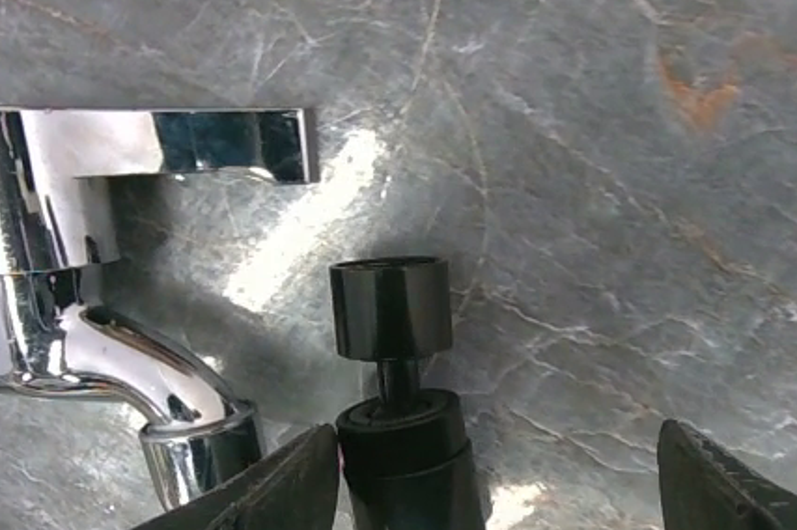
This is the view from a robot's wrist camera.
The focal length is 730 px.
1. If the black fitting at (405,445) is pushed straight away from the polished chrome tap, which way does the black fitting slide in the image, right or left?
right
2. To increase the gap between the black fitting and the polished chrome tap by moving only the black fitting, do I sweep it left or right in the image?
right
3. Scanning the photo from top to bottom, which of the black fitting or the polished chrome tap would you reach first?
the polished chrome tap
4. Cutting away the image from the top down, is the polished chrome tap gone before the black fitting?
yes
